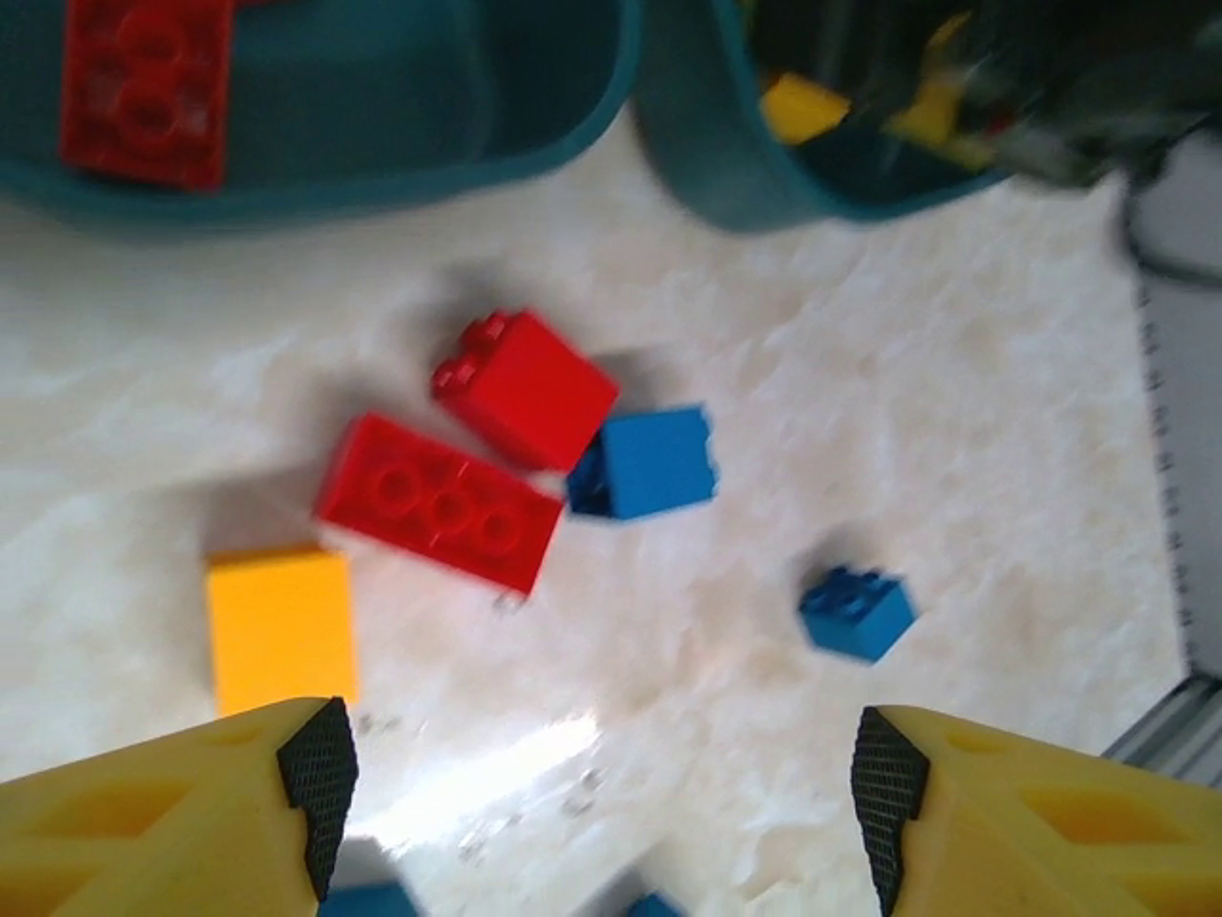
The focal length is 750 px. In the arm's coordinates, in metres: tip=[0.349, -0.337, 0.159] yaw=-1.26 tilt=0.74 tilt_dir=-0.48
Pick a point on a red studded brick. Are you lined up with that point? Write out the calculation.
Red studded brick: at (142, 85)
Where the gripper would land, going straight down: (362, 617)
Error right in the image ≈ -0.051 m
Error up in the image ≈ 0.125 m
Image right, in the arm's axes = (cos(yaw), sin(yaw)) = (cos(-1.26), sin(-1.26)) = (0.306, -0.952)
Image up, in the arm's axes = (-sin(yaw), cos(yaw)) = (0.952, 0.306)
Move = error right × image right + error up × image up = -0.051 × (0.306, -0.952) + 0.125 × (0.952, 0.306) = (0.103, 0.087) m
Target = tip + move = (0.349, -0.337) + (0.103, 0.087) = (0.452, -0.250) m
Length of the move = √(0.103² + 0.087²) = 0.135 m
Lined up (within 0.02 m)? 0.135 ≥ 0.02, so no
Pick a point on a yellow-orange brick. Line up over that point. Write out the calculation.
Yellow-orange brick: at (283, 627)
Where the gripper would land, going straight down: (362, 617)
Error right in the image ≈ -0.019 m
Error up in the image ≈ 0.000 m
Image right, in the arm's axes = (cos(yaw), sin(yaw)) = (cos(-1.26), sin(-1.26)) = (0.306, -0.952)
Image up, in the arm's axes = (-sin(yaw), cos(yaw)) = (0.952, 0.306)
Move = error right × image right + error up × image up = -0.019 × (0.306, -0.952) + 0.000 × (0.952, 0.306) = (-0.006, 0.018) m
Target = tip + move = (0.349, -0.337) + (-0.006, 0.018) = (0.343, -0.319) m
Length of the move = √((-0.006)² + 0.018²) = 0.019 m
Lined up to begin with (within 0.02 m)? 0.019 < 0.02, so yes
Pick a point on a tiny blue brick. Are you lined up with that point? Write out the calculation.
Tiny blue brick: at (856, 612)
Where the gripper would land, going straight down: (362, 617)
Error right in the image ≈ 0.185 m
Error up in the image ≈ -0.012 m
Image right, in the arm's axes = (cos(yaw), sin(yaw)) = (cos(-1.26), sin(-1.26)) = (0.306, -0.952)
Image up, in the arm's axes = (-sin(yaw), cos(yaw)) = (0.952, 0.306)
Move = error right × image right + error up × image up = 0.185 × (0.306, -0.952) + (-0.012) × (0.952, 0.306) = (0.045, -0.180) m
Target = tip + move = (0.349, -0.337) + (0.045, -0.180) = (0.394, -0.517) m
Length of the move = √(0.045² + (-0.180)²) = 0.186 m
Lined up (within 0.02 m)? 0.186 ≥ 0.02, so no
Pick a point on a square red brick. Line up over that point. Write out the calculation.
Square red brick: at (526, 388)
Where the gripper would land, going straight down: (362, 617)
Error right in the image ≈ 0.044 m
Error up in the image ≈ 0.061 m
Image right, in the arm's axes = (cos(yaw), sin(yaw)) = (cos(-1.26), sin(-1.26)) = (0.306, -0.952)
Image up, in the arm's axes = (-sin(yaw), cos(yaw)) = (0.952, 0.306)
Move = error right × image right + error up × image up = 0.044 × (0.306, -0.952) + 0.061 × (0.952, 0.306) = (0.072, -0.023) m
Target = tip + move = (0.349, -0.337) + (0.072, -0.023) = (0.421, -0.360) m
Length of the move = √(0.072² + (-0.023)²) = 0.076 m
Lined up to begin with (within 0.02 m)? 0.076 ≥ 0.02, so no
